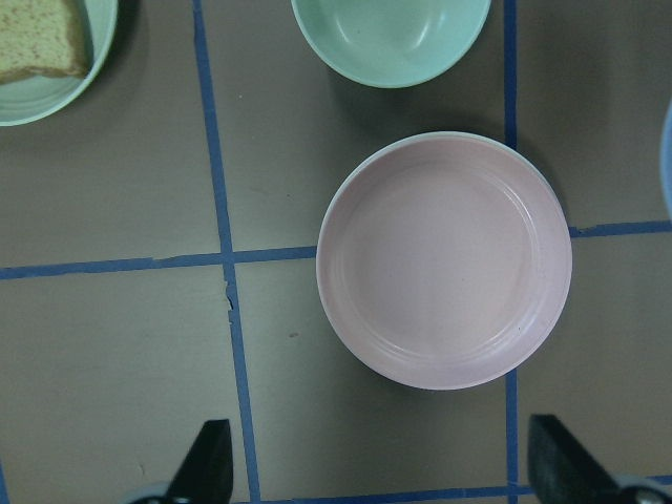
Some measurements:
Prompt: Tell me which of the surface at (x=208, y=445) and the surface at (x=596, y=384) is more distant from the lens.
Response: surface at (x=596, y=384)

Prompt: Work out how far the surface at (x=34, y=175) is from the camera's viewpoint. I need it in mm. Number only.
Response: 406

Prompt: Along the viewing direction, how far away is the surface at (x=458, y=334)? I need it in mm. Number only.
Response: 418

Prompt: The surface at (x=97, y=449) nearer to the lens than the surface at (x=588, y=96)?
Response: no

Prompt: Let me know the depth of the surface at (x=165, y=106). I need it in mm. Number only.
Response: 394

Prompt: Now find how far the surface at (x=208, y=445) is from the surface at (x=596, y=384). I need it in mm. Number only.
Response: 416

Prompt: Please compute the straight-line distance between the surface at (x=165, y=106) and the surface at (x=588, y=96). I need it in mm. Number only.
Response: 337

Prompt: What distance separates the surface at (x=97, y=449) from the surface at (x=34, y=175)? I need it in mm. Number only.
Response: 253

